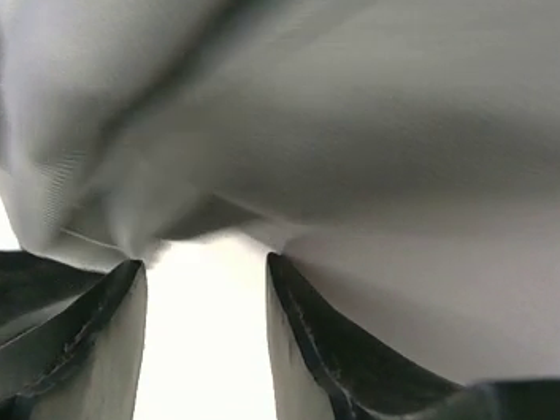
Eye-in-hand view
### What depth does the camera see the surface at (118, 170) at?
13.7 cm

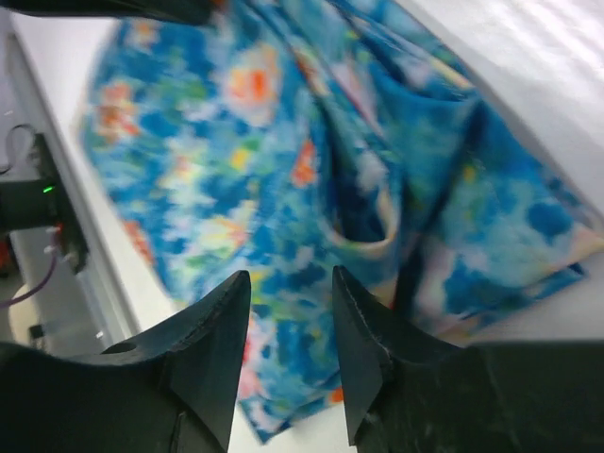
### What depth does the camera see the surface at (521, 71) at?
9.9 cm

